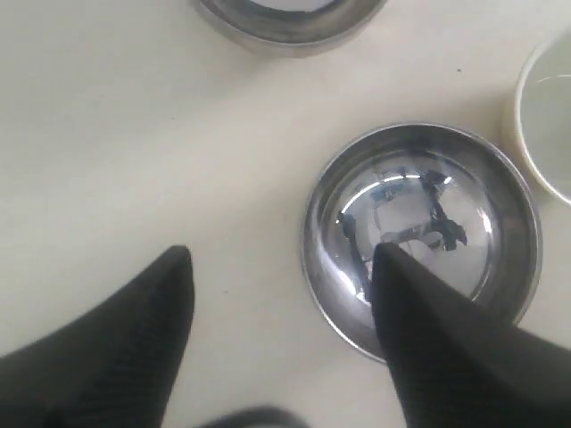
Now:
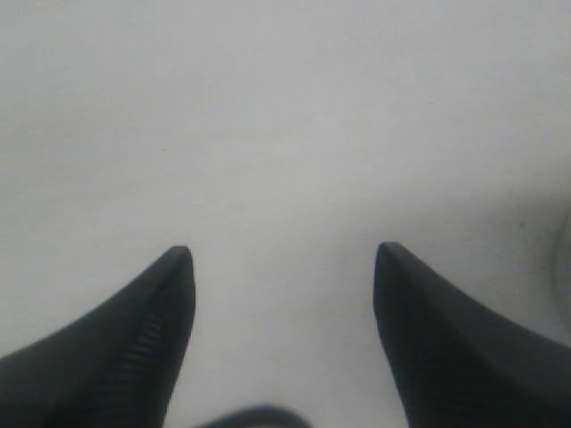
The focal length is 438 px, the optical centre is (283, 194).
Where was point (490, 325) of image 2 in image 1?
on the gripper
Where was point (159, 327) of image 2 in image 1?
on the gripper
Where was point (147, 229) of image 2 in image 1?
out of view
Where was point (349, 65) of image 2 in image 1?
[81, 91]
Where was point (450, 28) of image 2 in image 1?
[178, 35]
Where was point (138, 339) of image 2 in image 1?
on the gripper
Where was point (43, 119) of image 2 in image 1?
out of view
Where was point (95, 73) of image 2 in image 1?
out of view
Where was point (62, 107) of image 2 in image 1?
out of view
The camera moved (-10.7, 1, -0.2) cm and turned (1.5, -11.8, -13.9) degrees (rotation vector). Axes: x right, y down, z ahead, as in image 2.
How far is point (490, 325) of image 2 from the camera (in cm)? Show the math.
Match in image 1: it moves with the camera, so can't triangulate
Estimated depth ≈ 8.4 cm
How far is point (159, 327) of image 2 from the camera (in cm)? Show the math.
Match in image 1: it moves with the camera, so can't triangulate
Estimated depth ≈ 9.9 cm
